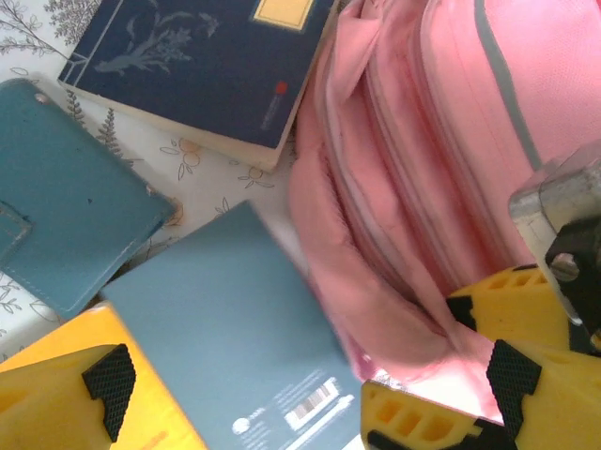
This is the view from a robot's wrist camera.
### If you cut the picture in two and binned the half without the part of the bag located at (423, 140), which half, right or left, did you bin?
[A] right [B] left
[B] left

### If someone blew on the bag located at (423, 140) from the side facing the middle of the photo, which way would it drift in the image, right or left?
[A] left [B] right
[B] right

